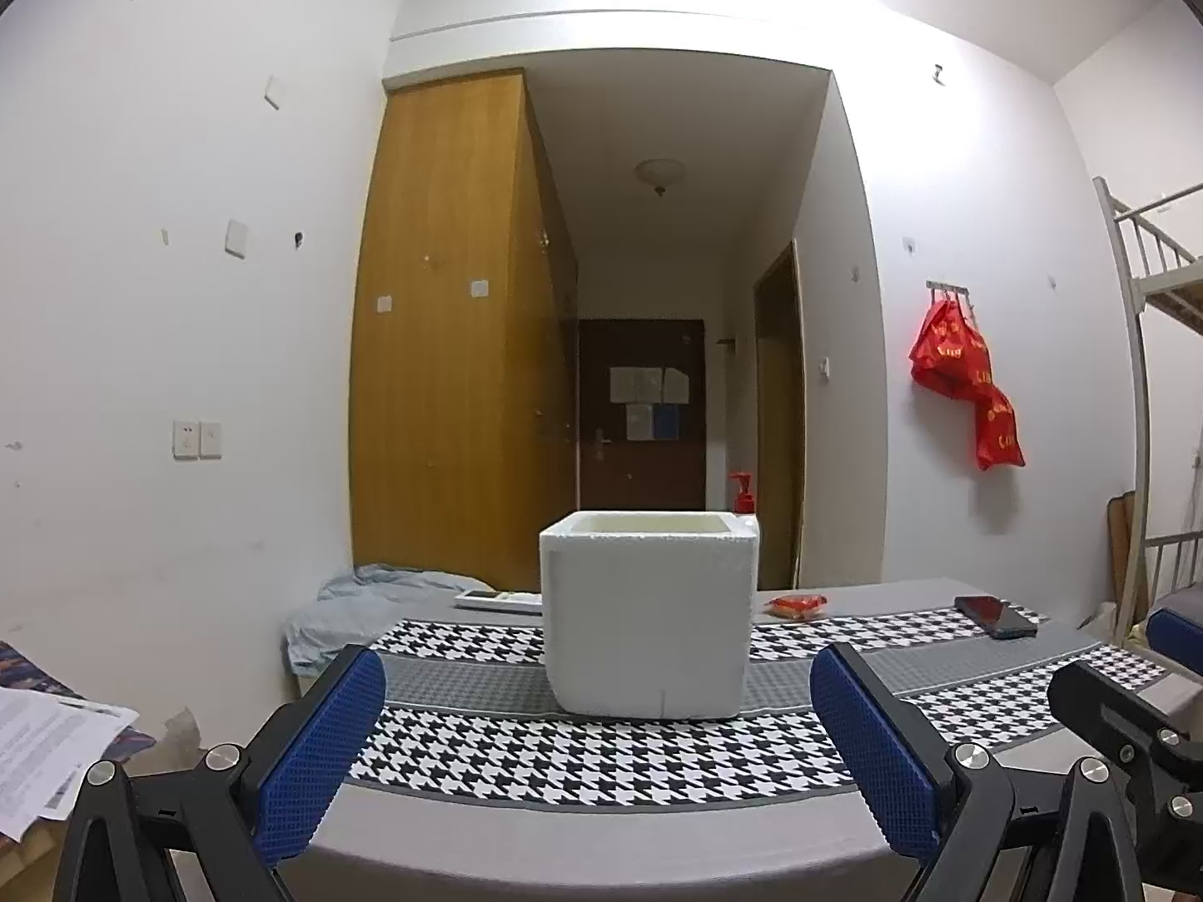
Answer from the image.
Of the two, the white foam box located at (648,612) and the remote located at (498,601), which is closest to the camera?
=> the white foam box
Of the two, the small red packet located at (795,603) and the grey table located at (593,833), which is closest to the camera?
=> the grey table
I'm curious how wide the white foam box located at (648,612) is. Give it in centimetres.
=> about 17.2 centimetres
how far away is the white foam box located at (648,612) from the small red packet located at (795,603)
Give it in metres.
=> about 0.350 metres
